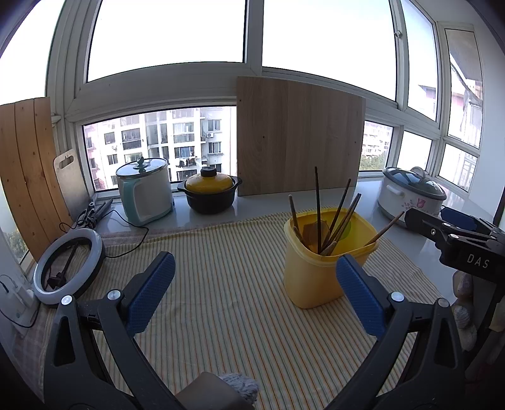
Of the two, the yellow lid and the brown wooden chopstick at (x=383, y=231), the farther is the yellow lid.
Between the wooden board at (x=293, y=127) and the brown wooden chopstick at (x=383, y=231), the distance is 49.9 cm.
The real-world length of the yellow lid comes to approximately 13.8 cm.
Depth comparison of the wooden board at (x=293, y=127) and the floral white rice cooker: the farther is the wooden board.
